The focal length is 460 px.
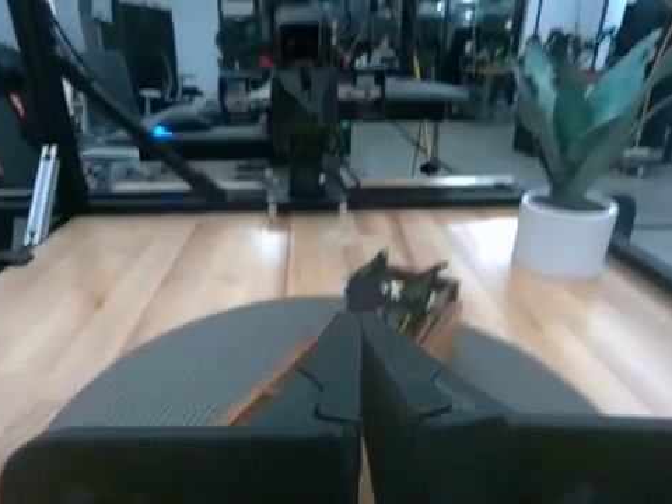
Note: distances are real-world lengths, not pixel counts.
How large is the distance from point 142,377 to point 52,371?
75 mm

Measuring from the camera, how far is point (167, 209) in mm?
690

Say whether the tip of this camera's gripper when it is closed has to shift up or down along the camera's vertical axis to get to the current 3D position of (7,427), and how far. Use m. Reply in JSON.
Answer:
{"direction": "down", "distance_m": 0.099}

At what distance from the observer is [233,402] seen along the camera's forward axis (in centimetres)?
31.9

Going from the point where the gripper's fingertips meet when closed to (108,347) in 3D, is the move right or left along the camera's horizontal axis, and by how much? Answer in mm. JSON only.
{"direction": "left", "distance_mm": 199}

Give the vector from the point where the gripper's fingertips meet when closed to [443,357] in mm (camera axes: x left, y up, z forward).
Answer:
(-75, -60, 236)

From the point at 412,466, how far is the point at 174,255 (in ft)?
1.733

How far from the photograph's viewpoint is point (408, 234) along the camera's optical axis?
0.617 metres

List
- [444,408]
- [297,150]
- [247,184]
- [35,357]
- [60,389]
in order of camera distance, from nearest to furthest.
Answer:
[444,408], [60,389], [35,357], [297,150], [247,184]

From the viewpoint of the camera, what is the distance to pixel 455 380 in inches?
2.84

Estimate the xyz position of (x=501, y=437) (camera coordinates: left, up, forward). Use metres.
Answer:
(-0.016, -0.018, 0.044)

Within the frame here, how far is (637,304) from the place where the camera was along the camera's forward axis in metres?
0.455

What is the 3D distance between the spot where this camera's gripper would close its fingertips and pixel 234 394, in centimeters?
24.6

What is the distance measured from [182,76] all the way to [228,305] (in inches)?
199.10

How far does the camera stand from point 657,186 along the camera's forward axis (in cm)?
389.6

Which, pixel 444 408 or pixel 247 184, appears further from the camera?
pixel 247 184

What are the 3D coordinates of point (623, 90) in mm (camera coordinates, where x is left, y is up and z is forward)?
(-288, 162, 467)

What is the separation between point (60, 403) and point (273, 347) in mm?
161

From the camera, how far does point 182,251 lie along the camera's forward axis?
563 millimetres

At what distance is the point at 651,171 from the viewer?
4.364 metres

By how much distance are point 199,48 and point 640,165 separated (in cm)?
448.8

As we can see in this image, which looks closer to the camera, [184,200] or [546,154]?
[546,154]

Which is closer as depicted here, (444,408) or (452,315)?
(444,408)

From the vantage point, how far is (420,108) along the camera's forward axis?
1.000 m

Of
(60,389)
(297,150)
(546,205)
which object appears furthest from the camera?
(297,150)

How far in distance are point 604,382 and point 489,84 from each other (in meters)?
5.442

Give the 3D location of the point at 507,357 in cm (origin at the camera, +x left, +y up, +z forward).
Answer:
(-13.7, -8.5, 37.0)
